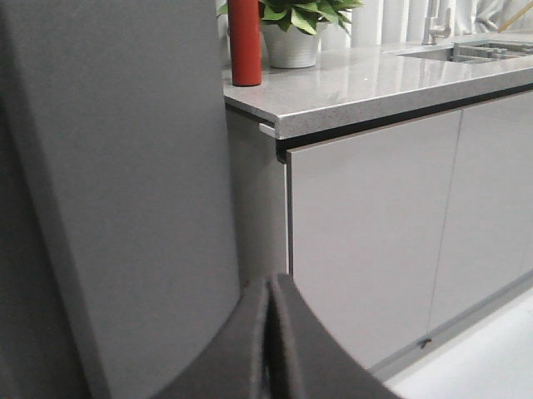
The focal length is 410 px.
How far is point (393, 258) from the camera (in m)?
1.022
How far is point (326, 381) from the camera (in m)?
0.066
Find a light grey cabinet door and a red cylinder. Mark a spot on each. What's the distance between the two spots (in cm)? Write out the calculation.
Light grey cabinet door: at (366, 232), depth ≈ 92.3 cm
Red cylinder: at (245, 41), depth ≈ 91.0 cm
Offset in the image plane ≈ 50.6 cm
Depth offset = 92.3 - 91.0 = 1.3 cm
Straight-line distance = √(offset in the image plane² + depth offset²) = √(50.6² + 1.3²) = 50.6 cm
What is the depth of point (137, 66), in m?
0.505
